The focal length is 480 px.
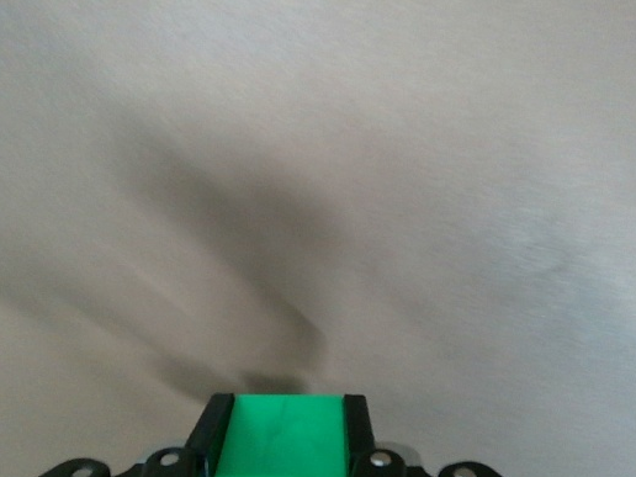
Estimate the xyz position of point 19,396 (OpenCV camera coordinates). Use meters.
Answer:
(-0.117, 0.061, 0.182)

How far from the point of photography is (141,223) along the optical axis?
15.6cm

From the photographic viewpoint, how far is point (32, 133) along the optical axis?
14.7 centimetres

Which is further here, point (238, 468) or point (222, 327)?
point (222, 327)

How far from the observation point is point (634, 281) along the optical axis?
0.154 meters

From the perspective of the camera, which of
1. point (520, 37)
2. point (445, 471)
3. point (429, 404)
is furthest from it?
point (429, 404)

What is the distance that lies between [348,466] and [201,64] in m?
0.119

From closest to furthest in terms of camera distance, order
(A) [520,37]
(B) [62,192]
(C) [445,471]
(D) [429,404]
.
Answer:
(C) [445,471], (A) [520,37], (B) [62,192], (D) [429,404]

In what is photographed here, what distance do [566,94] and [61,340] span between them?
186mm

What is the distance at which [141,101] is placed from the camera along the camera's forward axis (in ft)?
0.468

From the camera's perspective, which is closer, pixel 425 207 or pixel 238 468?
pixel 238 468

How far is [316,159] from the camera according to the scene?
0.479 ft

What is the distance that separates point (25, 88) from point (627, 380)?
0.221 metres

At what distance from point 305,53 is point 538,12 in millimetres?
63

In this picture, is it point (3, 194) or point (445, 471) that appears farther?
point (3, 194)

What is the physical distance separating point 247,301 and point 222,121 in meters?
0.060

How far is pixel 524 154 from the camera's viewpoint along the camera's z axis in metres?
0.142

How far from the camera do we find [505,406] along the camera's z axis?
0.173 metres

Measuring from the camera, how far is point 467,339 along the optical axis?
0.164 metres

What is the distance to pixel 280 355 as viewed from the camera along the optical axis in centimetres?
17.0

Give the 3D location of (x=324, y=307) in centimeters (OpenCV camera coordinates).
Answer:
(0.2, 2.4, 16.3)

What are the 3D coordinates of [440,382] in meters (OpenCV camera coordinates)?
(0.044, 0.052, 0.171)

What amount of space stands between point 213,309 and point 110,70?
0.081 meters
